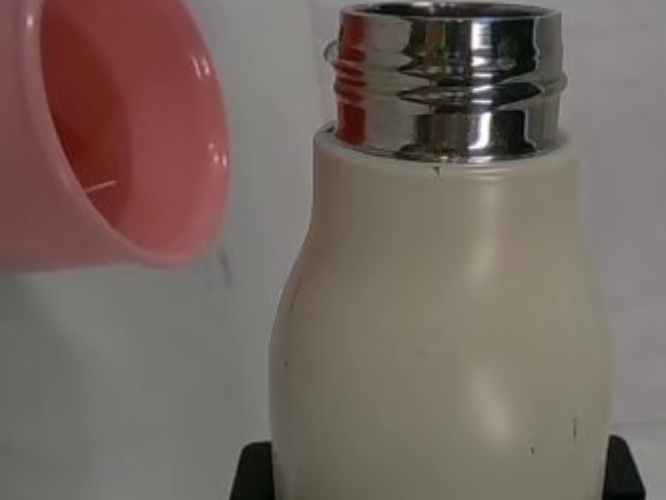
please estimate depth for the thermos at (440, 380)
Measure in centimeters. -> 13.1 cm.
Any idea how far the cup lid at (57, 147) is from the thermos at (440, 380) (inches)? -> 2.9 in.
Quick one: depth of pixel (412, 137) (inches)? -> 5.0 in.
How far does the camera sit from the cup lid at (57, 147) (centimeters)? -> 13.4 cm.
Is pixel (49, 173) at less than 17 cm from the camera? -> Yes.
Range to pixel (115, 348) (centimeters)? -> 27.9 cm.
